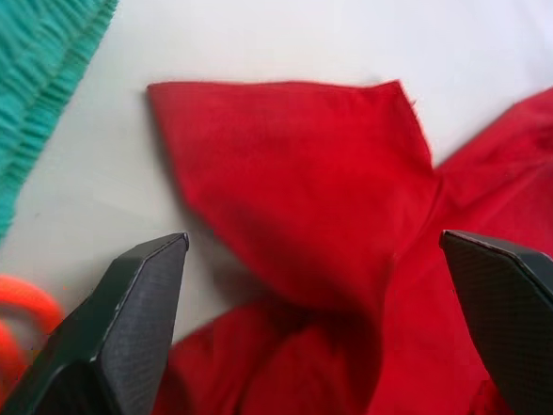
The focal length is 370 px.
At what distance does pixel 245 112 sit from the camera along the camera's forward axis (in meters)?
0.12

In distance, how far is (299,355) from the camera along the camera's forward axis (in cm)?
10.2

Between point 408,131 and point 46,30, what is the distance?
0.14m

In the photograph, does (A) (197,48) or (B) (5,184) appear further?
(A) (197,48)

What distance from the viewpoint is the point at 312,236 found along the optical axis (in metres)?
0.11

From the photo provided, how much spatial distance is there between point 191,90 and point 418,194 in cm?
10.4

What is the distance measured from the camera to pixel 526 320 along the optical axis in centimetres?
6.7

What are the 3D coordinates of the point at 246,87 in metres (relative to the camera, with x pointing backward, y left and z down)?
(-0.124, 0.010, -0.040)

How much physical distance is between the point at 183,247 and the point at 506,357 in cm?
7.5

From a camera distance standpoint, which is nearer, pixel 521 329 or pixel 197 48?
pixel 521 329

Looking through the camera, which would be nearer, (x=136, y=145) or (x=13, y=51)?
(x=13, y=51)

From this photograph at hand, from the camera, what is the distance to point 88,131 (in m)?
0.10

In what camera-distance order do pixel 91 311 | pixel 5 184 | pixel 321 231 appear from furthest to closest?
1. pixel 321 231
2. pixel 5 184
3. pixel 91 311

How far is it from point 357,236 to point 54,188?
9.0 centimetres

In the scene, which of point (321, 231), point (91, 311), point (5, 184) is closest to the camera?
point (91, 311)

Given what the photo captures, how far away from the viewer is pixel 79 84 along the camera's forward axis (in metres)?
0.10

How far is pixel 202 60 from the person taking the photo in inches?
4.99

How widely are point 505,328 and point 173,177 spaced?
9.1 cm

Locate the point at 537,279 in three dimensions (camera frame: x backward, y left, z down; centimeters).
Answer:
(-6.5, -4.7, 1.3)

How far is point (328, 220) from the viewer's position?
4.70 inches

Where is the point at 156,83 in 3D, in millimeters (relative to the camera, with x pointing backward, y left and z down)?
(-112, 36, -38)

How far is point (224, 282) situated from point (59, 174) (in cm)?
5.2

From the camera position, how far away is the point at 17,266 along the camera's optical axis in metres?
0.08
